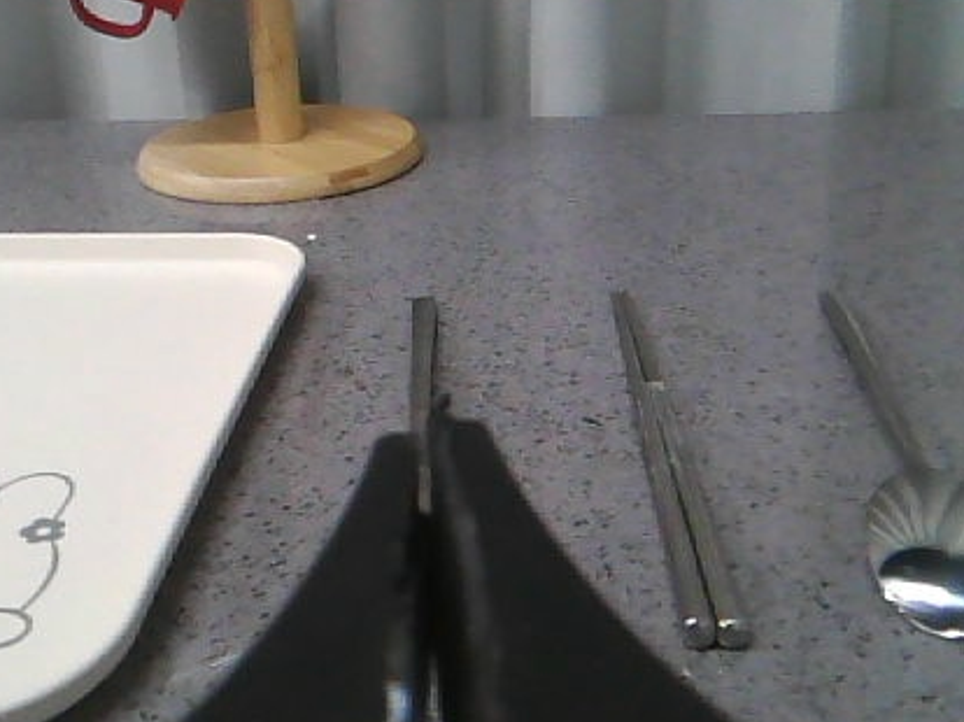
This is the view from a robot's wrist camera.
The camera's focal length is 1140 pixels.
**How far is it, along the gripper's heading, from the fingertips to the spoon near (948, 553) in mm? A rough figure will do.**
135

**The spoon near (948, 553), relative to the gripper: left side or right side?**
right

